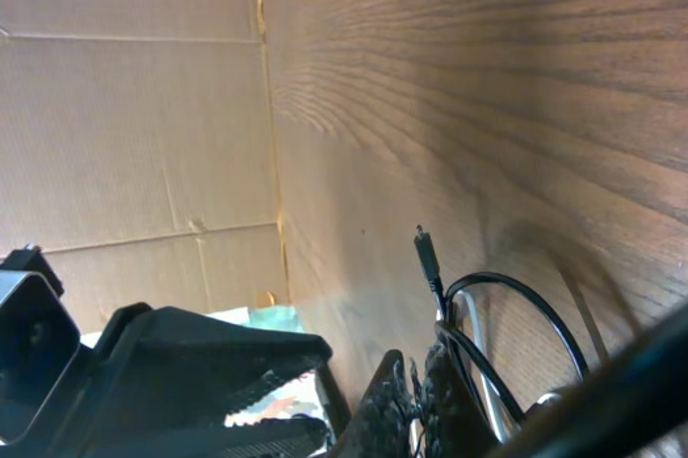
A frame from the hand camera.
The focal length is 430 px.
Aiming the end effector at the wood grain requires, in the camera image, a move up.
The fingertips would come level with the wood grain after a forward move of 7.6 centimeters.
